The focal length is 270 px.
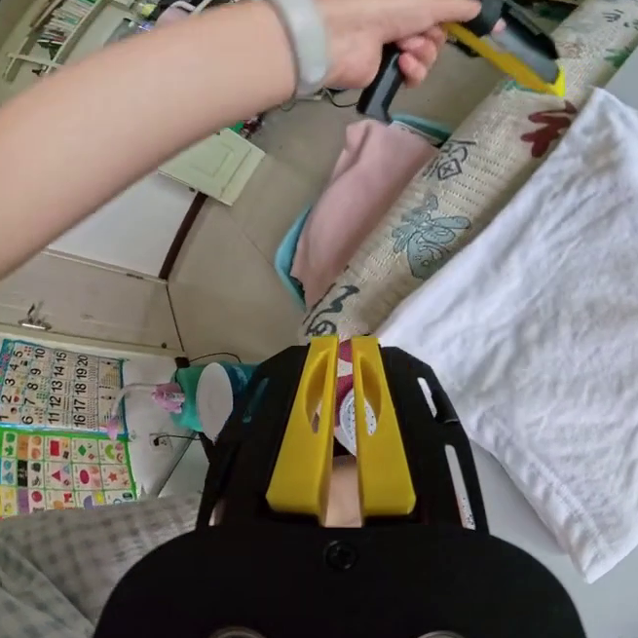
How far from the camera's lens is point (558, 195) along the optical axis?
0.140 metres

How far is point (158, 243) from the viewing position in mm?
2128

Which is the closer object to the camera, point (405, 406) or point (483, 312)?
point (405, 406)

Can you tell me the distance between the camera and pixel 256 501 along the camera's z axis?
0.190 feet

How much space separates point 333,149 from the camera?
1127mm

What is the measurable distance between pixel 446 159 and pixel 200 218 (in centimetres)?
221.6

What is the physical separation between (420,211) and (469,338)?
12.6 centimetres

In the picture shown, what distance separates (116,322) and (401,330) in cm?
187.9

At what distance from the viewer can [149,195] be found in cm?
184.3

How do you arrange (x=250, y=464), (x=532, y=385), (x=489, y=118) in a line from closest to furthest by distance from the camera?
(x=250, y=464), (x=532, y=385), (x=489, y=118)

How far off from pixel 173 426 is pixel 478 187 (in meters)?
1.389

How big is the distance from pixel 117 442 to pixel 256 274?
986 mm

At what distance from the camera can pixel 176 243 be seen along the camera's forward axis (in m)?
2.223

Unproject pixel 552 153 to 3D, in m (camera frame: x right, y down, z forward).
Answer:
(0.174, -0.135, 0.143)

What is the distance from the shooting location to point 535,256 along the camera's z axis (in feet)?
0.483

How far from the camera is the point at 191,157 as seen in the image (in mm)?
1361

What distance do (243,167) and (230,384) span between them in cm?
139.9

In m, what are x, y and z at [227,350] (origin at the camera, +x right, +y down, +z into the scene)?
(-0.457, 0.147, 1.335)

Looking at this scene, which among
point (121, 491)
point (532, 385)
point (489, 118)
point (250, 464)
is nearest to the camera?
point (250, 464)

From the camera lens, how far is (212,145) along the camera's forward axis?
1.374 m

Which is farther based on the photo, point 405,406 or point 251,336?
point 251,336

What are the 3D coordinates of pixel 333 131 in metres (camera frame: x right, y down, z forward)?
(0.049, -0.891, 1.163)

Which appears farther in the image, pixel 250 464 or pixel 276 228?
pixel 276 228
